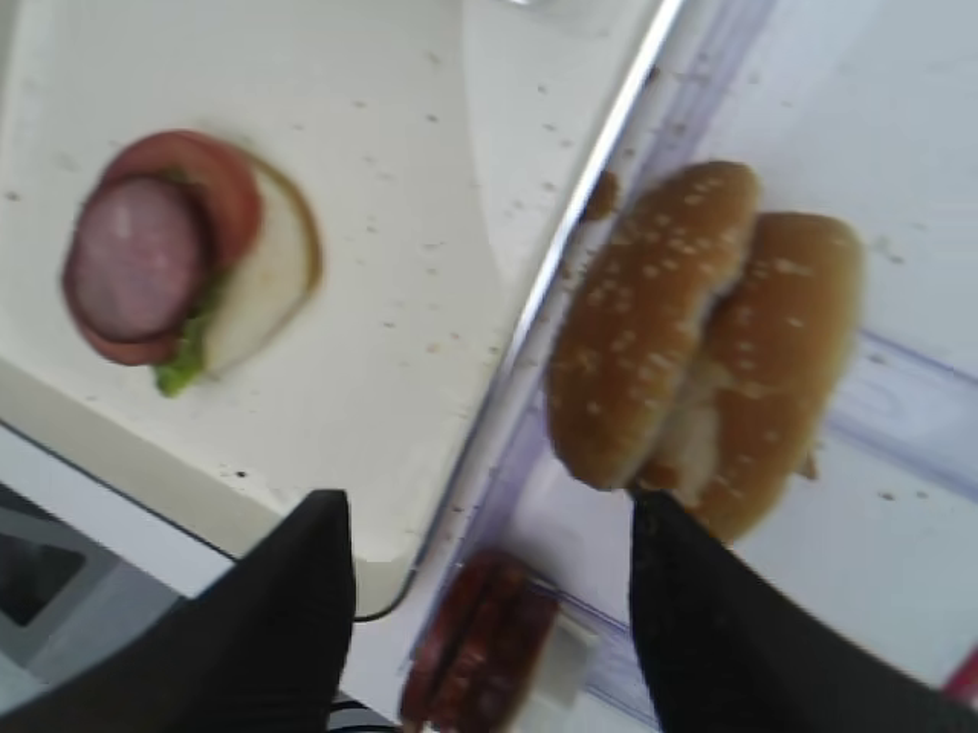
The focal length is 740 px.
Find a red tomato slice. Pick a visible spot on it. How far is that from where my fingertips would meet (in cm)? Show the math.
Where the fingertips would meet: pixel (492, 549), depth ≈ 11.9 cm
Red tomato slice: pixel (211, 167), depth ≈ 25.5 cm
Ahead = object depth - fingertip depth = 25.5 - 11.9 = 13.6 cm
Right of the fingertips ≈ -9.5 cm
Down from the fingertips ≈ -9.3 cm
Distance = √(ahead² + right² + down²) = √(13.6² + (-9.5)² + (-9.3)²) = 19.0 cm
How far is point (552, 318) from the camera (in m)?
0.257
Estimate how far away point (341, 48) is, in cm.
25.6
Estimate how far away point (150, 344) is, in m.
0.272
